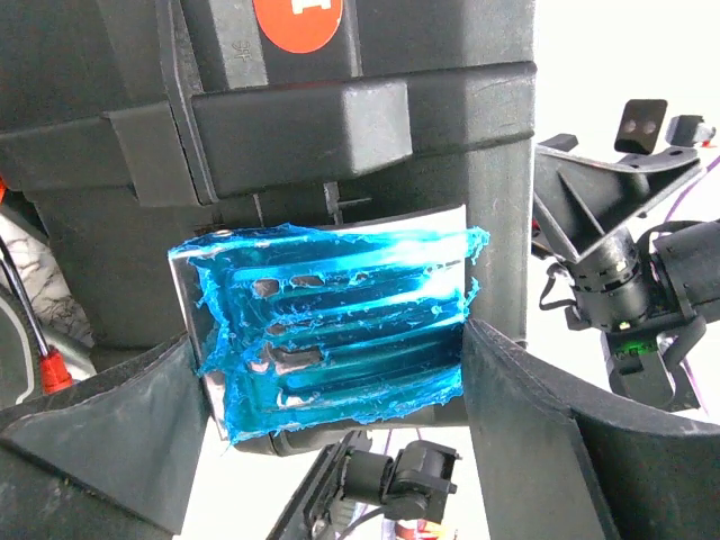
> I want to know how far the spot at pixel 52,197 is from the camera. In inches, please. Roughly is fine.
8 in
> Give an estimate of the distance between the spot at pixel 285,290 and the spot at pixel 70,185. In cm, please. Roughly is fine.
13 cm
